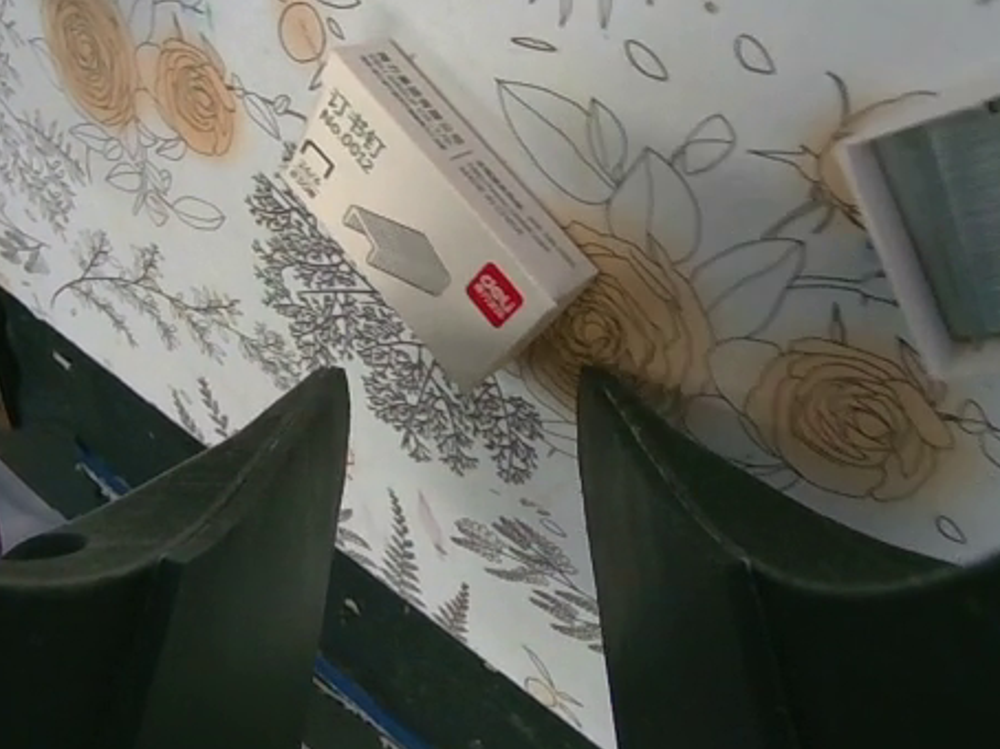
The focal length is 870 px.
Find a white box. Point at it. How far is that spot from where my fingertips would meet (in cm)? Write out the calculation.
Where the fingertips would meet: at (461, 390), depth ≈ 14.9 cm
White box: at (432, 219), depth ≈ 13.7 cm
Ahead = object depth − fingertip depth = 13.7 − 14.9 = -1.2 cm
Right of the fingertips ≈ -0.4 cm
Down from the fingertips ≈ -2.8 cm
Total distance = √(ahead² + right² + down²) = √((-1.2)² + (-0.4)² + (-2.8)²) = 3.1 cm
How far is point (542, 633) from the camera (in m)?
0.192
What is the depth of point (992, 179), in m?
0.088
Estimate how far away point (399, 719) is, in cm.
26.0
